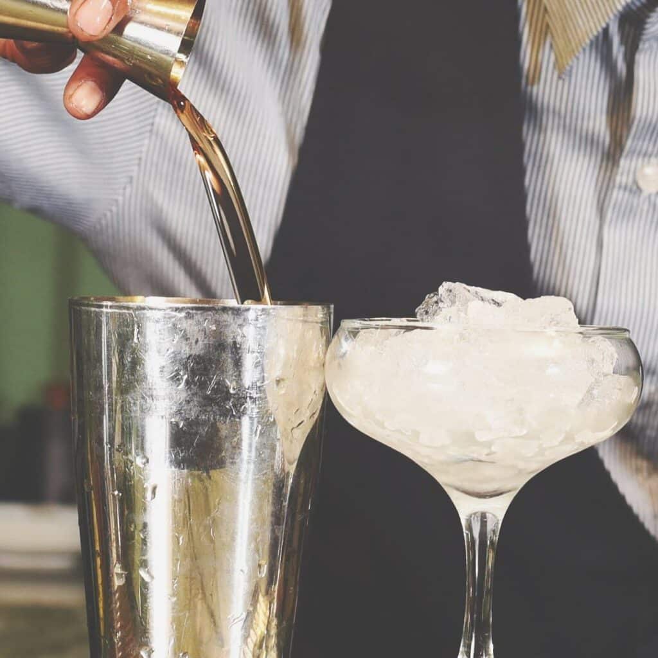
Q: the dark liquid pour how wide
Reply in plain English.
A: Probably around 1.1cm.
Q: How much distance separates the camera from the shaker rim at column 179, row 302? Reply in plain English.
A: 42.5cm.
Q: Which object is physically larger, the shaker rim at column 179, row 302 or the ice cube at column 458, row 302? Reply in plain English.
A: The bigger one is the shaker rim.
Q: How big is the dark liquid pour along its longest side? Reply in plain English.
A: Around 8.2cm long.
